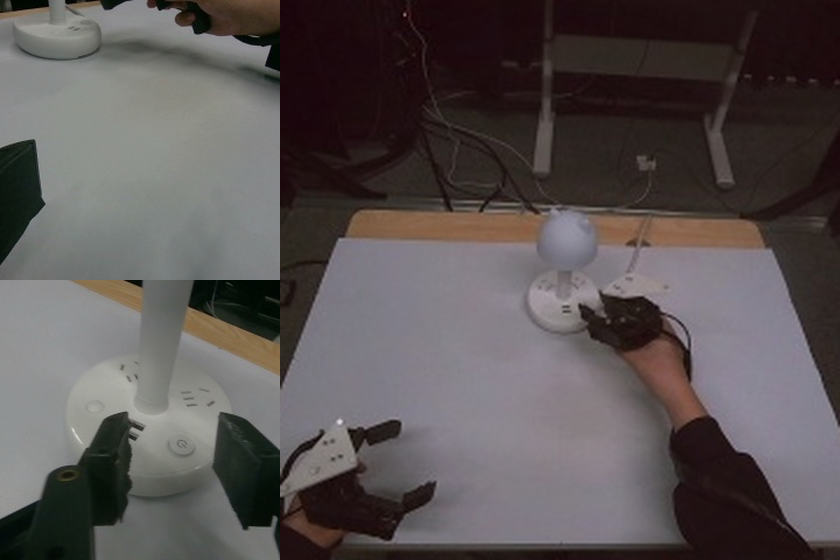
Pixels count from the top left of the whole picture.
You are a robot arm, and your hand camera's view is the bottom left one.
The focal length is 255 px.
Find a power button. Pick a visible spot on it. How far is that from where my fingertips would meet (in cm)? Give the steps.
Where the fingertips would meet: pixel (167, 434), depth ≈ 11.2 cm
Power button: pixel (181, 445), depth ≈ 15.4 cm
Ahead = object depth − fingertip depth = 15.4 − 11.2 = 4.2 cm
Right of the fingertips ≈ 1.2 cm
Down from the fingertips ≈ 0.9 cm
Straight-line distance = √(ahead² + right² + down²) = √(4.2² + 1.2² + 0.9²) = 4.5 cm
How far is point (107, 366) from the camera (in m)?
0.20
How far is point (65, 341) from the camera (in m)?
0.26
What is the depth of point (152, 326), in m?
0.12
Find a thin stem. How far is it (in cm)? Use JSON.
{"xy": [163, 337], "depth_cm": 12.8}
